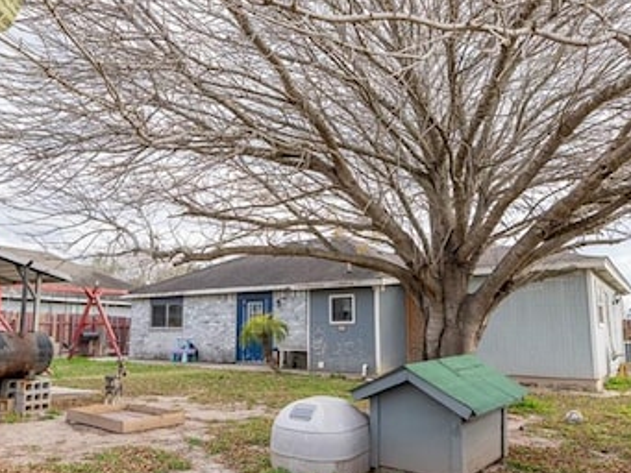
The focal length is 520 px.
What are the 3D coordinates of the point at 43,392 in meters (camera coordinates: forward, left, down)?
(8.03, 4.42, 2.54)

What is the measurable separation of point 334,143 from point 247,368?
11426mm

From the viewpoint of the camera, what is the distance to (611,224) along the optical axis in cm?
610

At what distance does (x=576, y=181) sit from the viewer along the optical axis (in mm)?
5823

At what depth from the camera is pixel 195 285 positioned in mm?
17716

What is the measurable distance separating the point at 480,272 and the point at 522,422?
17.2 ft

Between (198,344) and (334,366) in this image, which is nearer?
(334,366)

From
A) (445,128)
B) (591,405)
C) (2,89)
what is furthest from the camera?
(591,405)

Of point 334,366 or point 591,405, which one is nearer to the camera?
point 591,405

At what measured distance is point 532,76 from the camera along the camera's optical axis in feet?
17.9

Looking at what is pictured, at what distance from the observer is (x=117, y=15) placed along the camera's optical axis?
3.72 m

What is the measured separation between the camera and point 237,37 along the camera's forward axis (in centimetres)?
434

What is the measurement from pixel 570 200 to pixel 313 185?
260cm

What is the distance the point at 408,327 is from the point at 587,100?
10329 millimetres

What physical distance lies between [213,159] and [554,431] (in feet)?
19.5

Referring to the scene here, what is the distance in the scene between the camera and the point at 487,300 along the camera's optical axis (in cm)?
643

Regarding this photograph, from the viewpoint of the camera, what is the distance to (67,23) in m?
3.62

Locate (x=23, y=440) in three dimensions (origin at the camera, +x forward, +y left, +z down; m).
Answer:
(6.02, 3.58, 2.50)

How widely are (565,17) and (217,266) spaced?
644 inches

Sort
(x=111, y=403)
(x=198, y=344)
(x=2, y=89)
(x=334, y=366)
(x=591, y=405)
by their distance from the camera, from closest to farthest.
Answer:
(x=2, y=89) < (x=111, y=403) < (x=591, y=405) < (x=334, y=366) < (x=198, y=344)

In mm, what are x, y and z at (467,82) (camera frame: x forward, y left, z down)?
(5547, -1536, -1577)

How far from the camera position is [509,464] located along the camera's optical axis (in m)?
5.48

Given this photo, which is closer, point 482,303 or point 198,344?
point 482,303
